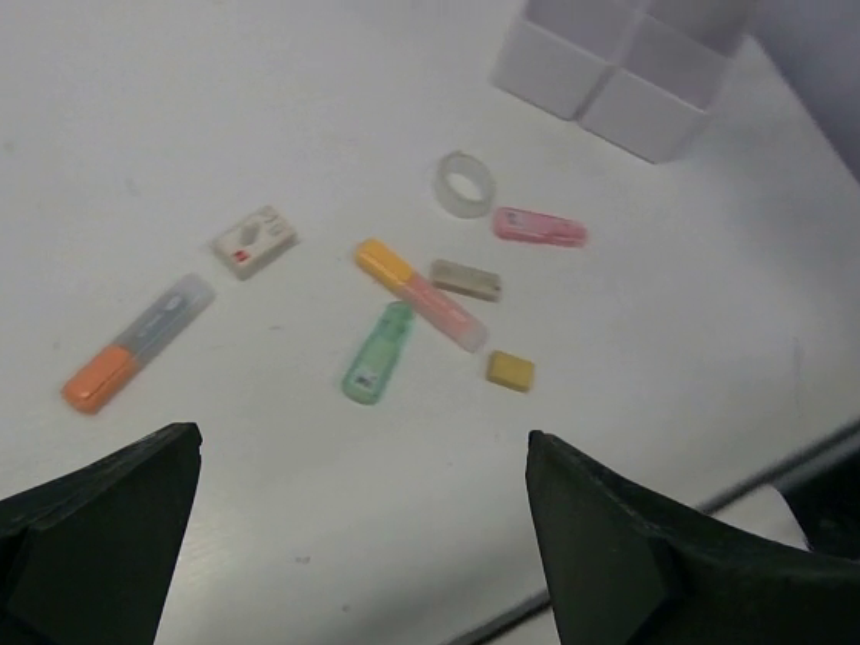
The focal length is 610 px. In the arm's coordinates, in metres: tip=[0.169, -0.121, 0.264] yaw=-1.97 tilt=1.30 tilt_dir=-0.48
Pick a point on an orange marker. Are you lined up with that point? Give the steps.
Orange marker: pixel (174, 310)
Going straight down, the gripper lands at: (268, 555)
Gap right in the image ≈ -0.077 m
Gap up in the image ≈ 0.153 m
Image right, in the arm's axes = (cos(yaw), sin(yaw)) = (cos(-1.97), sin(-1.97)) = (-0.389, -0.921)
Image up, in the arm's axes = (-sin(yaw), cos(yaw)) = (0.921, -0.389)
Move = gap right * image right + gap up * image up = -0.077 * (-0.389, -0.921) + 0.153 * (0.921, -0.389) = (0.171, 0.011) m
New position = tip + move = (0.169, -0.121) + (0.171, 0.011) = (0.340, -0.110) m
Length of the move = sqrt(0.171^2 + 0.011^2) = 0.171 m
Lined up (within 0.02 m)? 0.171 >= 0.02, so no
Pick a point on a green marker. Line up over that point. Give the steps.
Green marker: pixel (369, 375)
Going straight down, the gripper lands at: (268, 555)
Gap right in the image ≈ 0.058 m
Gap up in the image ≈ 0.121 m
Image right, in the arm's axes = (cos(yaw), sin(yaw)) = (cos(-1.97), sin(-1.97)) = (-0.389, -0.921)
Image up, in the arm's axes = (-sin(yaw), cos(yaw)) = (0.921, -0.389)
Move = gap right * image right + gap up * image up = 0.058 * (-0.389, -0.921) + 0.121 * (0.921, -0.389) = (0.089, -0.100) m
New position = tip + move = (0.169, -0.121) + (0.089, -0.100) = (0.258, -0.221) m
Length of the move = sqrt(0.089^2 + (-0.100)^2) = 0.134 m
Lined up to begin with (within 0.02 m)? 0.134 >= 0.02, so no
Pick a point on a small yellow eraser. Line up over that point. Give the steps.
Small yellow eraser: pixel (512, 372)
Going straight down, the gripper lands at: (268, 555)
Gap right in the image ≈ 0.169 m
Gap up in the image ≈ 0.137 m
Image right, in the arm's axes = (cos(yaw), sin(yaw)) = (cos(-1.97), sin(-1.97)) = (-0.389, -0.921)
Image up, in the arm's axes = (-sin(yaw), cos(yaw)) = (0.921, -0.389)
Move = gap right * image right + gap up * image up = 0.169 * (-0.389, -0.921) + 0.137 * (0.921, -0.389) = (0.060, -0.209) m
New position = tip + move = (0.169, -0.121) + (0.060, -0.209) = (0.229, -0.330) m
Length of the move = sqrt(0.060^2 + (-0.209)^2) = 0.217 m
Lined up to begin with (within 0.02 m)? 0.217 >= 0.02, so no
